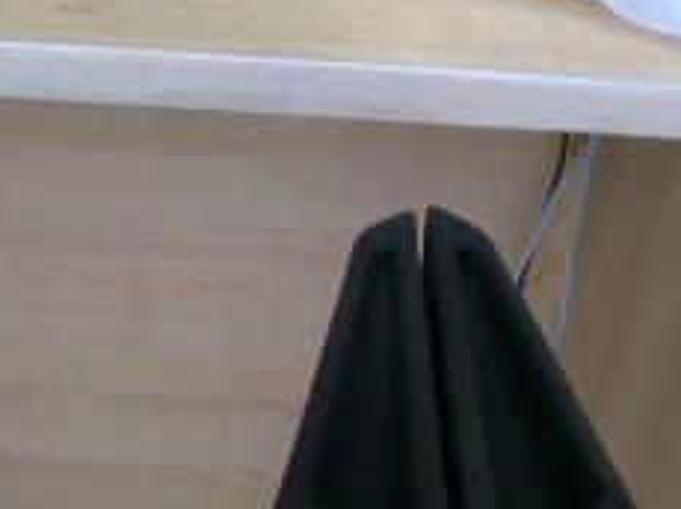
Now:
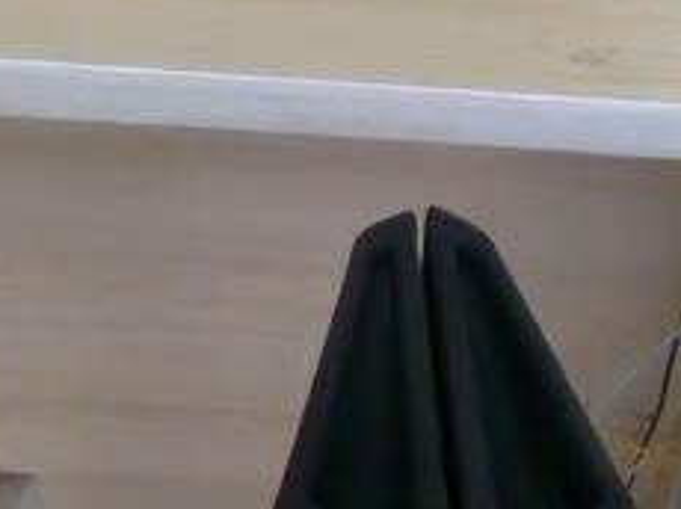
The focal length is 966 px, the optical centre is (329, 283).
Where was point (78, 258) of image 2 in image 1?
out of view
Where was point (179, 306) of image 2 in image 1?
[14, 286]
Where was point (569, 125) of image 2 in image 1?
[23, 66]
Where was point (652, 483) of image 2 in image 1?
hidden
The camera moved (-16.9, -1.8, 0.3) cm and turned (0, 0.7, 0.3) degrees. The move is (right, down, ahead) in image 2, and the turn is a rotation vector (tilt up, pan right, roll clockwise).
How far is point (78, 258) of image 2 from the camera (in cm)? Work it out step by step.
Match in image 1: out of view, so can't triangulate
Depth: about 88.2 cm
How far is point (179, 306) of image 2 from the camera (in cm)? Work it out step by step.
Match in image 1: (14, 286)
Lens distortion: small
Without the rotation = (14, 286) rotated by (0, -0.7, -0.3) degrees = (1, 288)
Parallax in x = 1 - 179 = -178 px
Pixels from centre = 1 - 329 = -328 px
Depth = (focal length * move right - pixels from centre * move ahead) / parallax = (966 * (-16.9) - (-328) * 0.3) / (-178) = (-16325.4 - (-98.4)) / (-178) = -16227 / (-178) = 91.2 cm
